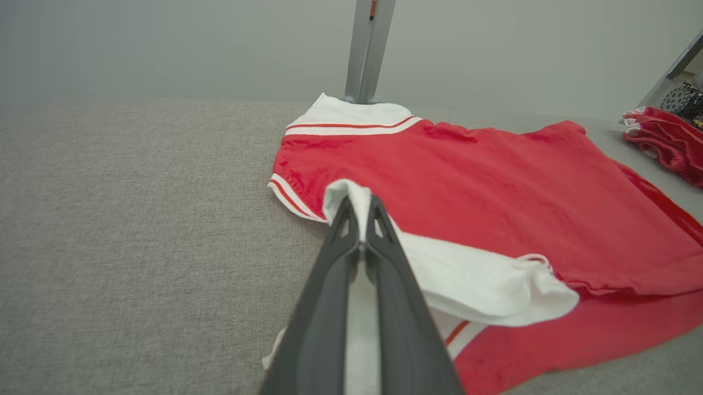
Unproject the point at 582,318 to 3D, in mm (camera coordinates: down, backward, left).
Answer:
(88, -174, -156)

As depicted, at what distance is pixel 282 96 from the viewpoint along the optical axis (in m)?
0.624

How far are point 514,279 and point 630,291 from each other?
0.165m

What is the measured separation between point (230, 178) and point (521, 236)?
9.45 inches

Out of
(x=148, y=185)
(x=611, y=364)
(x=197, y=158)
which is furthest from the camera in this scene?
(x=197, y=158)

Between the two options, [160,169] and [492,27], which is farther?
[492,27]

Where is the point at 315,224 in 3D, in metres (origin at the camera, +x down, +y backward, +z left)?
(0.026, -0.197, 0.026)

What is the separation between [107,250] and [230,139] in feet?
0.443

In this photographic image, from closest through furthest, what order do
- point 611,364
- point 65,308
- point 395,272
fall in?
1. point 395,272
2. point 65,308
3. point 611,364

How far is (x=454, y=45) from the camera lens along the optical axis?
616mm

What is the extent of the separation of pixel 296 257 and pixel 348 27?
1.744ft

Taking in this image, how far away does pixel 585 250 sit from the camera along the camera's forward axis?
0.704 feet

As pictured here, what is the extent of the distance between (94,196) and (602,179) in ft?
1.569

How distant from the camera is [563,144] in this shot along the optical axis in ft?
1.066

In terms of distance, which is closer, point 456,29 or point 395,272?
point 395,272

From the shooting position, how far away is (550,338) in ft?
0.527

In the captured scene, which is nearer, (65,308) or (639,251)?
(65,308)

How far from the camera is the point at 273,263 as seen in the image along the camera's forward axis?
0.562 ft

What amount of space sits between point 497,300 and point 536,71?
0.824 meters

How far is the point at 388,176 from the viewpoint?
235mm

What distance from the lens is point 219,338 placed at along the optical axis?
0.139m

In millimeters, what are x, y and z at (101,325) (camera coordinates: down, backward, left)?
(72, -133, 131)

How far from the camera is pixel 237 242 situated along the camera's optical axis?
0.583 feet
